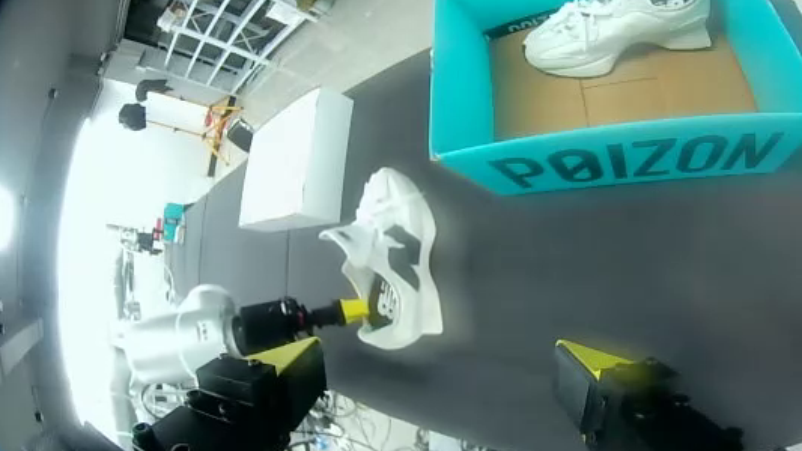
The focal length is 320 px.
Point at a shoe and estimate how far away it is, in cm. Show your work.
Location: (387, 245)
Endpoints: (346, 276), (434, 241)
Apparent size = √((434 - 346)² + (276 - 241)²) = 95 px
True size ≈ 14.3 cm
Depth = focal length × true size / apparent size = 320 × 14.3 / 95 = 48.2 cm
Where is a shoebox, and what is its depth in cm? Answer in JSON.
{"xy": [685, 107], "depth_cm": 29.3}
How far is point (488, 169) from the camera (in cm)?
33.3
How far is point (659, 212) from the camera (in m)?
0.312
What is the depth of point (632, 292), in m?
0.322
